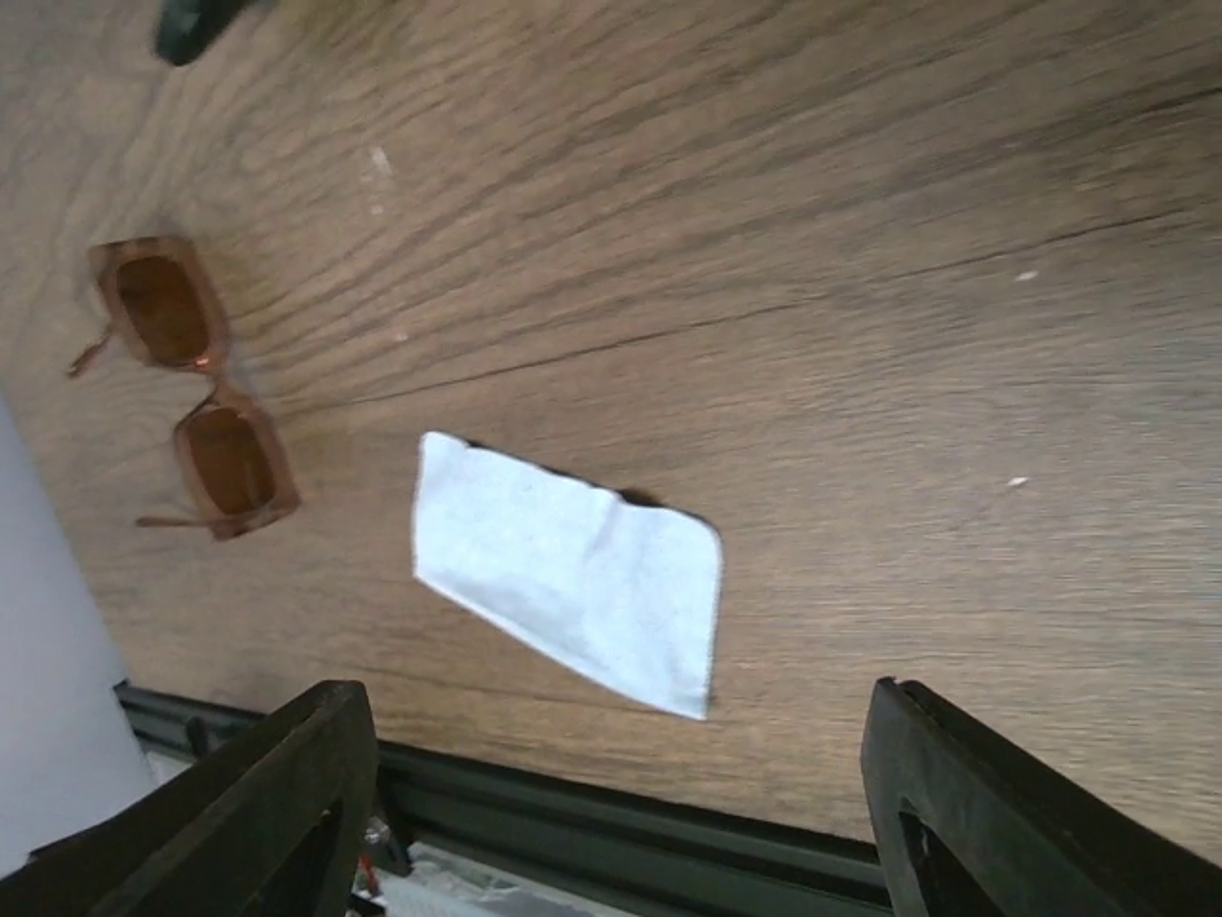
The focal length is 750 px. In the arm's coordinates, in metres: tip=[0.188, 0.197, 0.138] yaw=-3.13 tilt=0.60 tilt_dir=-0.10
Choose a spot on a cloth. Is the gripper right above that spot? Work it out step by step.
Cloth: at (600, 581)
Spot straight below the gripper: (899, 441)
Error right in the picture ≈ -0.093 m
Error up in the picture ≈ -0.071 m
Picture right, in the arm's axes = (cos(yaw), sin(yaw)) = (cos(-3.13), sin(-3.13)) = (-1.000, -0.012)
Picture up, in the arm's axes = (-sin(yaw), cos(yaw)) = (0.012, -1.000)
Move = error right * picture right + error up * picture up = -0.093 * (-1.000, -0.012) + (-0.071) * (0.012, -1.000) = (0.092, 0.072) m
New position = tip + move = (0.188, 0.197) + (0.092, 0.072) = (0.280, 0.269) m
Distance to move = sqrt(0.092^2 + 0.072^2) = 0.117 m
Lined up (within 0.02 m)? 0.117 >= 0.02, so no
